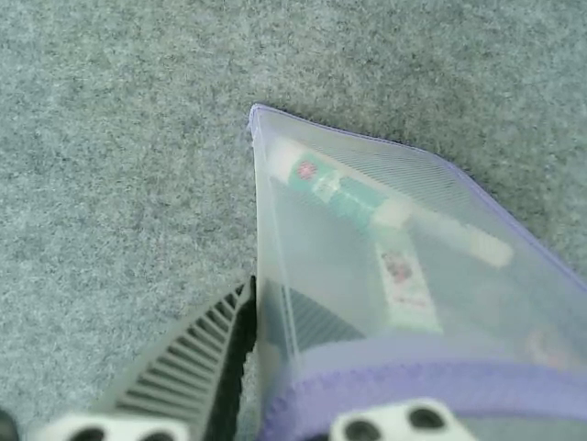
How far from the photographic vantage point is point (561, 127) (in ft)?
0.922

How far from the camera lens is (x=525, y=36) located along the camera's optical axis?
0.909ft

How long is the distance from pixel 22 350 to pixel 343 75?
10.21 inches

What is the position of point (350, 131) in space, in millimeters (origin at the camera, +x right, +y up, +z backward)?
(38, 57, -267)

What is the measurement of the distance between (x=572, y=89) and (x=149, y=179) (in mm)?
286

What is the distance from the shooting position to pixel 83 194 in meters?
0.250

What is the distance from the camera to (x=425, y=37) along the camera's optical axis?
0.270 metres

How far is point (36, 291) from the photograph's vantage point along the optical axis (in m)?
0.249

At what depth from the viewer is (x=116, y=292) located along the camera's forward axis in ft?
0.834

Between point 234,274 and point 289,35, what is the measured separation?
0.505ft

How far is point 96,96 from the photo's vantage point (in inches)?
9.82

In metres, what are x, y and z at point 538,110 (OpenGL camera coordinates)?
(0.166, 0.074, -0.279)

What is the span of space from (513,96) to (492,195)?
0.219 ft

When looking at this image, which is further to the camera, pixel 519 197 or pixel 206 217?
pixel 519 197

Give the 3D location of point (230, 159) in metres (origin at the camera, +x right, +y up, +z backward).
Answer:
(-0.038, 0.038, -0.259)

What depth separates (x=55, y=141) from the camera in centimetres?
24.8

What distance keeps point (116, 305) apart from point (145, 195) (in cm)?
7.0

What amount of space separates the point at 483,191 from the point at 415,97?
0.077 metres

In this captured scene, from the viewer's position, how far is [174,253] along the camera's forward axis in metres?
0.257

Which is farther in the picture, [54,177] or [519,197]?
[519,197]

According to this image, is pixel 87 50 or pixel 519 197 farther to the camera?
pixel 519 197
